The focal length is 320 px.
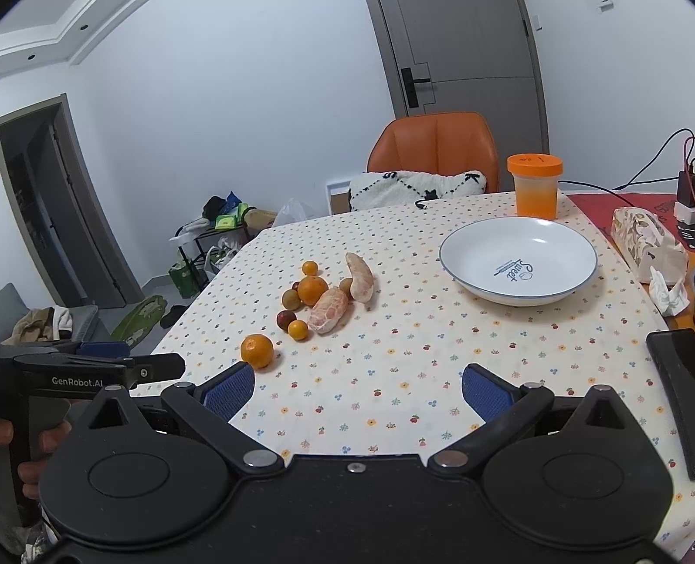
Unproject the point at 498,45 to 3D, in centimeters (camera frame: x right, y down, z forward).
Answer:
(82.2, -132.1, 131.0)

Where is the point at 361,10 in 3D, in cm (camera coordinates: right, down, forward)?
(6.6, -152.1, 134.7)

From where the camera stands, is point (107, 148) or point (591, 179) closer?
point (591, 179)

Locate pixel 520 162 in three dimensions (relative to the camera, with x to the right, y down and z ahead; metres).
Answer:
(0.293, -0.206, 0.471)

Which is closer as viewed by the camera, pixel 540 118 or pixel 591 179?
pixel 591 179

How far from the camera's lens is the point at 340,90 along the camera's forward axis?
1.64m

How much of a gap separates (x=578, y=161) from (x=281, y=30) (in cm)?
177.3

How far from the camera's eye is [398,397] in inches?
11.10

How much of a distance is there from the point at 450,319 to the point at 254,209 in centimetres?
185.8

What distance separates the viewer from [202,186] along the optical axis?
6.894 feet

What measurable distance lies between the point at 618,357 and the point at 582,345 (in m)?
0.04

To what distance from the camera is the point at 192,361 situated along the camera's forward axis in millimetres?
402

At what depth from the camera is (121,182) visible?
216.8cm

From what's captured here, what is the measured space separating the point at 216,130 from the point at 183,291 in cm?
122.7

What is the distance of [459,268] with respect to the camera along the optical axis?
40.7 cm

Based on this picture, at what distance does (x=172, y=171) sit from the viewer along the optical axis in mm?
2068

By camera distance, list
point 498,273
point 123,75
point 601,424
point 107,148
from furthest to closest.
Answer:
point 107,148 → point 123,75 → point 498,273 → point 601,424

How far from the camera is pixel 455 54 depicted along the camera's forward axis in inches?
55.03

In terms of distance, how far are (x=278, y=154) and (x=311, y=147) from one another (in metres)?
0.22

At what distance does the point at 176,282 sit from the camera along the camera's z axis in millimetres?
2276

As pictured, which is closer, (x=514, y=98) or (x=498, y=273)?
(x=498, y=273)

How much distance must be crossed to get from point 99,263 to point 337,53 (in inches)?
104.44

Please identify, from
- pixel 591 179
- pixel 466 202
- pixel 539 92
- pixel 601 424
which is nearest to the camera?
pixel 601 424
